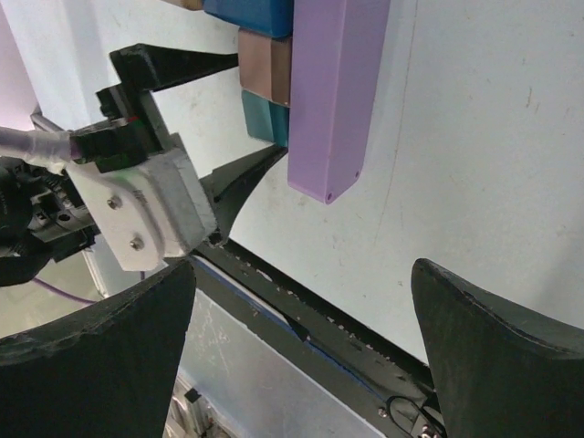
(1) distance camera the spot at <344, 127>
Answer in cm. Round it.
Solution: 23 centimetres
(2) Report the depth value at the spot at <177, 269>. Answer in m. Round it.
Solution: 0.13 metres
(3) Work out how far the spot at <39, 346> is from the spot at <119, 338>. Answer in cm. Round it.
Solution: 2 centimetres
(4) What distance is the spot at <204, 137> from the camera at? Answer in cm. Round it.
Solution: 40 centimetres
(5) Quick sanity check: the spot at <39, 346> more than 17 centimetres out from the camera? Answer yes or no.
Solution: no
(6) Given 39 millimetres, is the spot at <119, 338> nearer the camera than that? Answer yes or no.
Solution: no
